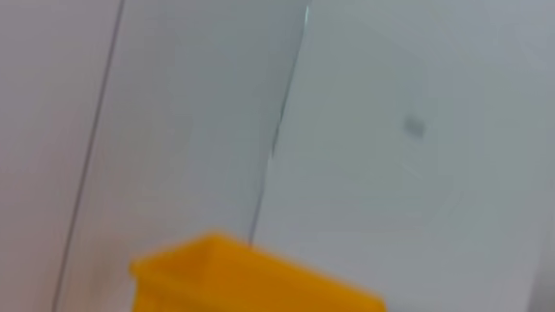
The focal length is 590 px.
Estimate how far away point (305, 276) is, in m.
0.56
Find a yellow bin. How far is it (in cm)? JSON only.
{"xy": [192, 311], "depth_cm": 45.1}
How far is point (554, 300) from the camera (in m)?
2.59
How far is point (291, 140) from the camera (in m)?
0.91
